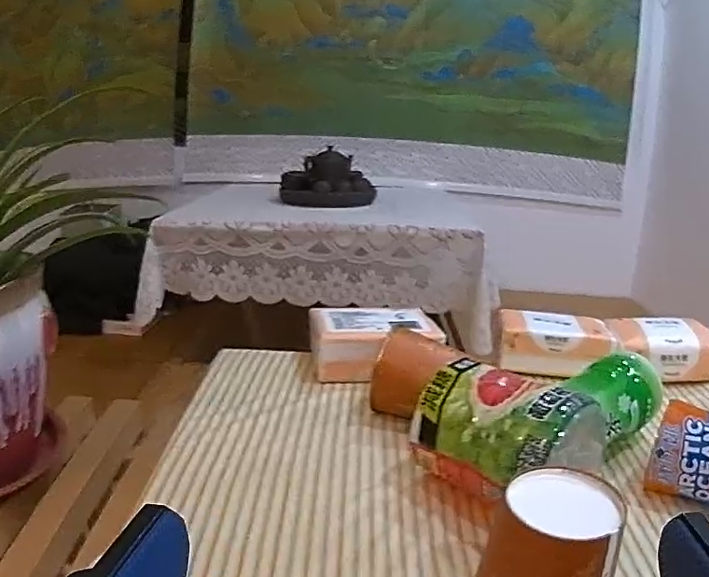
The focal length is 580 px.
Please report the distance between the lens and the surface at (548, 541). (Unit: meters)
Approx. 0.191 meters.
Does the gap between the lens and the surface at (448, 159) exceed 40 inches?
Yep.
